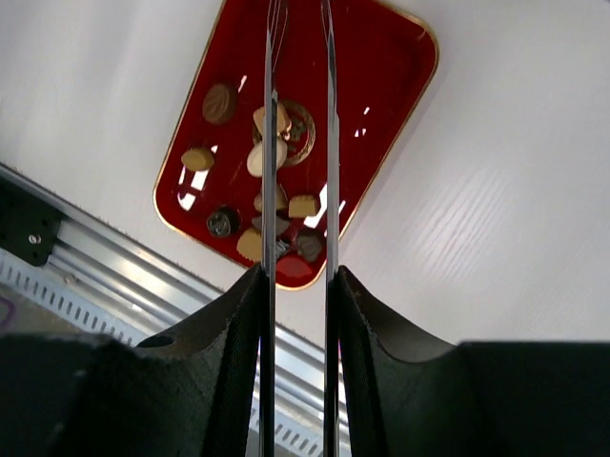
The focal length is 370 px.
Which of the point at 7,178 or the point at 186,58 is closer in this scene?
the point at 186,58

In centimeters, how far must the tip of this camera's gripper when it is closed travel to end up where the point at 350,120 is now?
19.2

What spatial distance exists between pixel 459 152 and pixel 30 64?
1.278 ft

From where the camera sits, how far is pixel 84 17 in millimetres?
321

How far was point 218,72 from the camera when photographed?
0.31m

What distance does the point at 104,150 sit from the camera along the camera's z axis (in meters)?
0.35

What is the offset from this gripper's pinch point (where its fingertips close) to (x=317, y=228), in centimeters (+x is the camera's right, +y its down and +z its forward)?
(1.3, -1.7, 18.0)

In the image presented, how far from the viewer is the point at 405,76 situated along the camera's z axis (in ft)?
0.94

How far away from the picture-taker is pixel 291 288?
333 millimetres

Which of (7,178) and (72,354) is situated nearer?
(72,354)

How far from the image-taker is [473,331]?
0.34m

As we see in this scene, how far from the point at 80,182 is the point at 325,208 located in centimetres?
24.4

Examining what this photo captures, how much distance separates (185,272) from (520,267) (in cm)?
30.8

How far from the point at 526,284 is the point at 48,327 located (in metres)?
0.50

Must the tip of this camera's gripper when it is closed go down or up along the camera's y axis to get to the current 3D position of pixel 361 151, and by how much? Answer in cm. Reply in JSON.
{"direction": "up", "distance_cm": 8.1}

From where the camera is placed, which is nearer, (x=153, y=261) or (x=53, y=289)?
(x=153, y=261)

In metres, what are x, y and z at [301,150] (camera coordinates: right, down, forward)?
(-0.004, -0.065, 0.316)

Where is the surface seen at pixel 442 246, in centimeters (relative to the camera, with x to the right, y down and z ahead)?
(11.7, 1.5, 32.0)

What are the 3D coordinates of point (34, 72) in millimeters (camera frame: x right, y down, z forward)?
(-251, -144, 342)

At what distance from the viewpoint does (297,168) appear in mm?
321

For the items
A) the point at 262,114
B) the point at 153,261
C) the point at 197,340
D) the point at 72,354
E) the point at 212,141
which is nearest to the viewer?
the point at 72,354

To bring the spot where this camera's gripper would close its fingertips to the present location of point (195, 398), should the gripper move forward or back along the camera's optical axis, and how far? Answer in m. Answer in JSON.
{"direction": "back", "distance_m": 0.094}

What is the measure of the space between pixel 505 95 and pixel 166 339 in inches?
11.84

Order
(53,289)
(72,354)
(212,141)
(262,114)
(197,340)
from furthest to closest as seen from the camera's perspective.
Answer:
1. (53,289)
2. (212,141)
3. (262,114)
4. (197,340)
5. (72,354)

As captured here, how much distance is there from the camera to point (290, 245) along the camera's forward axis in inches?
13.15

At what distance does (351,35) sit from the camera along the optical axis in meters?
0.29

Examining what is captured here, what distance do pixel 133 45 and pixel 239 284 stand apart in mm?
296
